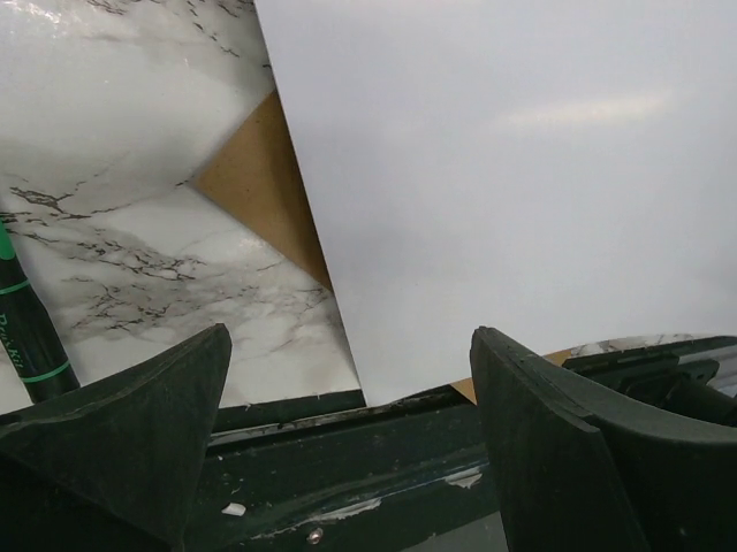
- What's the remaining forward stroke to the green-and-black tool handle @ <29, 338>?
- Approximately 0.3 inches.
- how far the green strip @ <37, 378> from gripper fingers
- 4.8 inches.
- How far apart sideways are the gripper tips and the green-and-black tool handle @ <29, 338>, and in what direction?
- 4.7 inches to the left, approximately.
